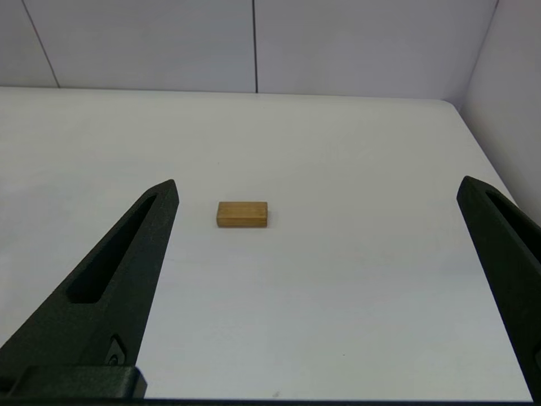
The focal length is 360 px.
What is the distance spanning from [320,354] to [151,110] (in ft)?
1.546

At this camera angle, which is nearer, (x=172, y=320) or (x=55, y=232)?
(x=172, y=320)

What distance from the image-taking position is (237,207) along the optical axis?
40.3 centimetres

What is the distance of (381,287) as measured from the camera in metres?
0.336

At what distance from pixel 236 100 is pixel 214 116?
0.207 feet

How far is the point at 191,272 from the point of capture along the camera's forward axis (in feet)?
1.157

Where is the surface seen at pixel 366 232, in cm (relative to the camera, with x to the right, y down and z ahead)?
(10.3, 3.1, 38.8)

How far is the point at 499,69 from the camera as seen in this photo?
0.513 m

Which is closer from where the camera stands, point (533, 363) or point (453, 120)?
point (533, 363)

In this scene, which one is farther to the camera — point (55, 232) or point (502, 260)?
point (55, 232)

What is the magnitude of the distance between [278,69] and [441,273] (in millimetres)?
417

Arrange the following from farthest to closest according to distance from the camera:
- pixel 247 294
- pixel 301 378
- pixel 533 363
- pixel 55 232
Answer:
pixel 55 232
pixel 247 294
pixel 301 378
pixel 533 363

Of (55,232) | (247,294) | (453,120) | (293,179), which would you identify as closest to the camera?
(247,294)

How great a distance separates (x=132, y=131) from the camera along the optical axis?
0.548m

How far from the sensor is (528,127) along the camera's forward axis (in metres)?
0.449

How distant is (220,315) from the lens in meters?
0.317

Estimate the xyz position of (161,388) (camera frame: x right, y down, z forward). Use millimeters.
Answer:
(-81, 139, 272)

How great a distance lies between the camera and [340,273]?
1.143ft

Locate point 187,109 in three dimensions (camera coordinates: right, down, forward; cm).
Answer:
(-13.5, -15.3, 59.8)

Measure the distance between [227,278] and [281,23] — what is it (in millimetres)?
409

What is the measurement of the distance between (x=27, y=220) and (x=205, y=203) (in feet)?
0.639

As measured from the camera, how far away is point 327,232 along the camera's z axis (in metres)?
0.389

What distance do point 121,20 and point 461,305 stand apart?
60.8 centimetres
